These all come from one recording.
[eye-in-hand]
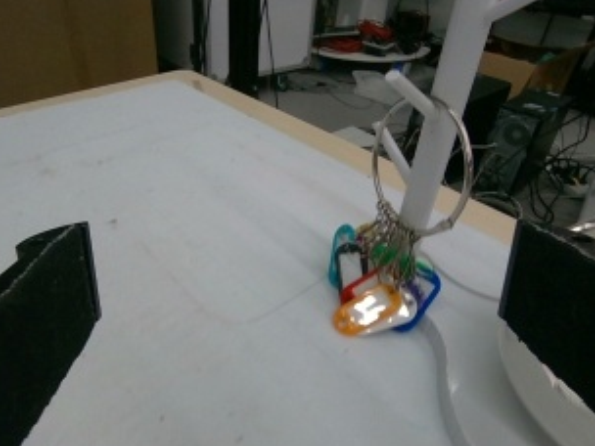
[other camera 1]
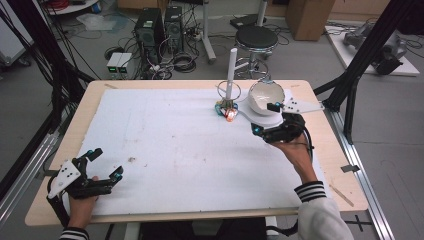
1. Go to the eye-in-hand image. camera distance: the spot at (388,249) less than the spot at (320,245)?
Yes
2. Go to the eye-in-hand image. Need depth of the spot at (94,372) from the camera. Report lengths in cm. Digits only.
24.5
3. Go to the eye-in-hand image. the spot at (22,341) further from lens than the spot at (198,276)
No
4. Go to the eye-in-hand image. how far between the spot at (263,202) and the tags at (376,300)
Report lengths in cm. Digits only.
16.1
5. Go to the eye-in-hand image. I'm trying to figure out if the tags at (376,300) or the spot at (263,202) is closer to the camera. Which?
tags at (376,300)
